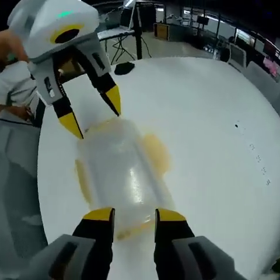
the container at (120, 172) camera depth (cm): 23.7
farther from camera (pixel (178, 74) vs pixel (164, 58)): pixel (164, 58)
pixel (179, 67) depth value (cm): 47.4
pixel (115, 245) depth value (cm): 15.9
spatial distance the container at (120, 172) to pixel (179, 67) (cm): 51.2
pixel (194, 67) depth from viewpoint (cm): 49.3
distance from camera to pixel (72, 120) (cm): 14.5
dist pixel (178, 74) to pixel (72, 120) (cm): 45.0
